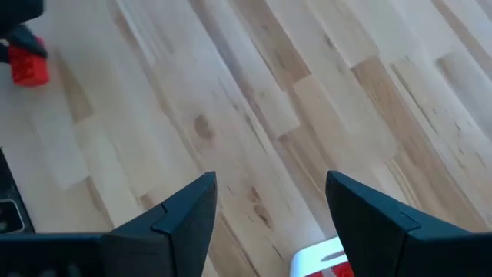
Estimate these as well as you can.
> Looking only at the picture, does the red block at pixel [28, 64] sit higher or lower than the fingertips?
Higher
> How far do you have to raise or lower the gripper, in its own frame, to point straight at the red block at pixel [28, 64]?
Up 3.5cm
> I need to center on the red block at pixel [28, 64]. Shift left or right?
Left
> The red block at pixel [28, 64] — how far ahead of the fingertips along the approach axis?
23.3cm
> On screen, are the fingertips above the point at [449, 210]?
Yes
